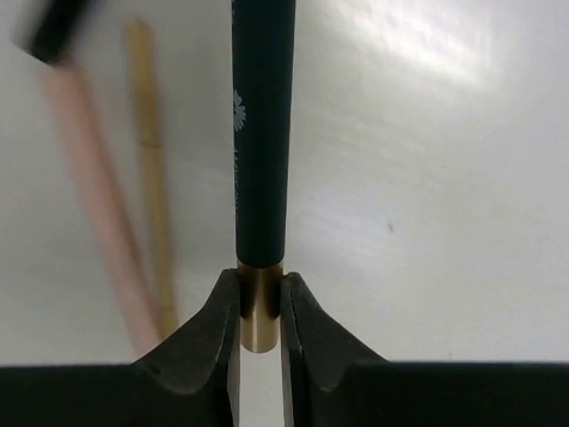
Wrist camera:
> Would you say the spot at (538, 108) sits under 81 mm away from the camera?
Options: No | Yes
No
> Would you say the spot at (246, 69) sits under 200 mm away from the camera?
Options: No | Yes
Yes
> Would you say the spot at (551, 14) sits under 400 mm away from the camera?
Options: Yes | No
Yes
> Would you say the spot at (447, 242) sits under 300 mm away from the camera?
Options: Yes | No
Yes
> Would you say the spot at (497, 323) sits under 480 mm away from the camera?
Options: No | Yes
Yes
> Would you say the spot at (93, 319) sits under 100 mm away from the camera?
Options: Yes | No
No
